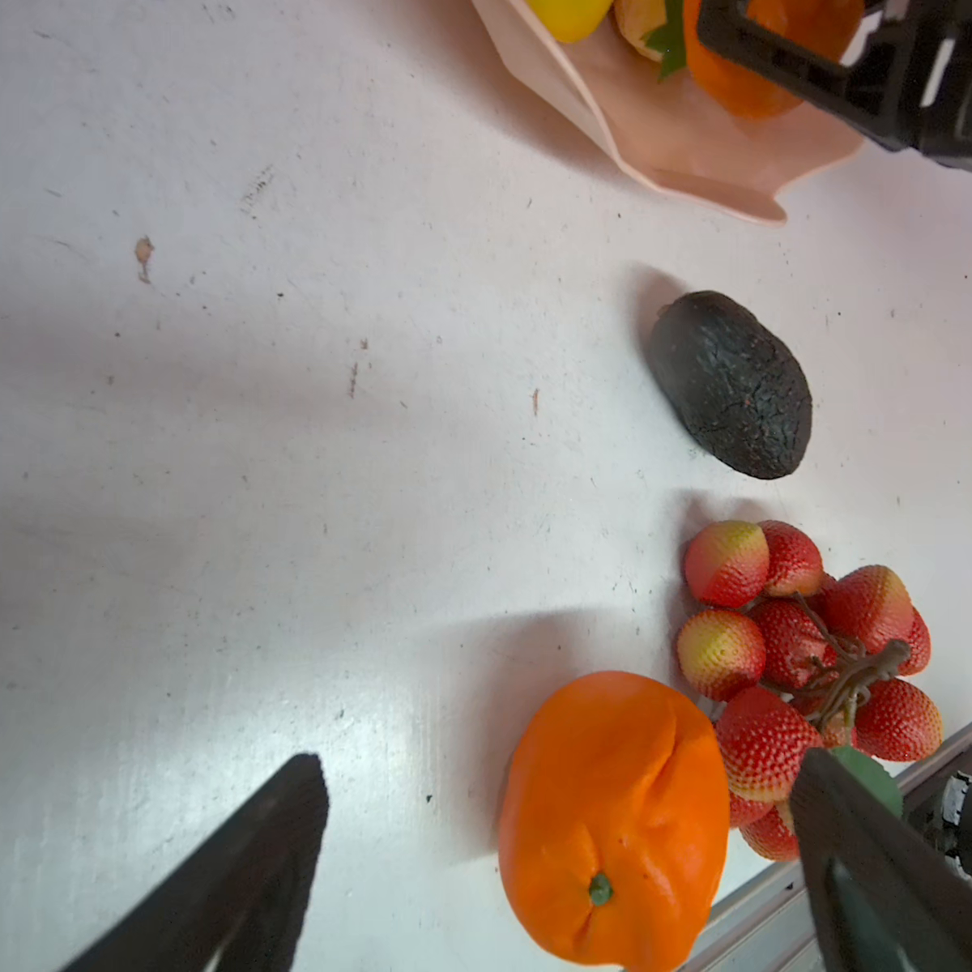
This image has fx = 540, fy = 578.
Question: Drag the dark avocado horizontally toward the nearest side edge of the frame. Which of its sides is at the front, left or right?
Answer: right

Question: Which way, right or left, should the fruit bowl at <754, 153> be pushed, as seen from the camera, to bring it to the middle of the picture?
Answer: left

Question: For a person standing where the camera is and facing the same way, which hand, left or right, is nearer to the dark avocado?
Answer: right

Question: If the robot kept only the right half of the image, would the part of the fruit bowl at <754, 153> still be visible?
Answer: yes

